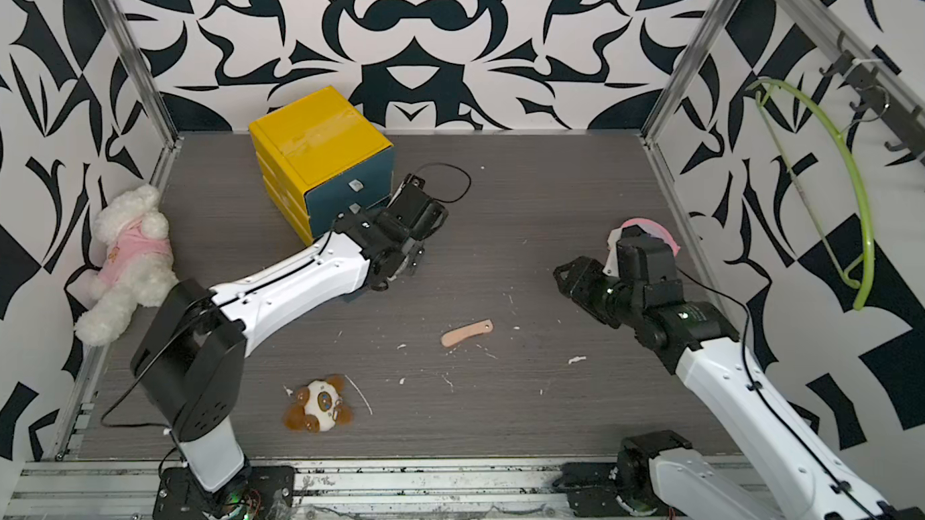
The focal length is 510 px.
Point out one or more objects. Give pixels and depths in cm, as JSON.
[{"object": "yellow drawer cabinet", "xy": [299, 151], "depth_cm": 85.7}, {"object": "brown white plush toy", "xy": [319, 406], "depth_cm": 80.7}, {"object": "white plush dog pink shirt", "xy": [138, 266], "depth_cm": 89.1}, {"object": "green toy bow", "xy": [863, 286], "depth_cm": 67.9}]
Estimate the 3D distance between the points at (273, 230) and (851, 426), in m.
0.875
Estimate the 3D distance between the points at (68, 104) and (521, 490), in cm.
98.5
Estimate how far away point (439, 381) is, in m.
0.865
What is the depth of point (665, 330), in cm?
57.3
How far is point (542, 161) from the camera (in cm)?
121.1
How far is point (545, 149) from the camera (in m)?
1.232
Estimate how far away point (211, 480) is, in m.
0.612
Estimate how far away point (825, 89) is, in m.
0.782
